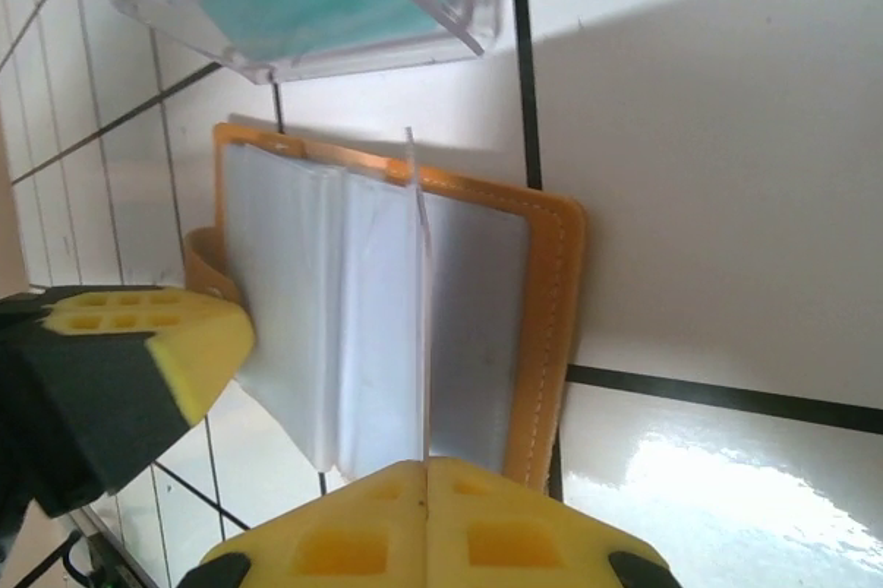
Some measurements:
- Fingertips: closer than 8.1 cm to the holder at column 554, row 318? Write 1 for yes and 0 for no.
- 1
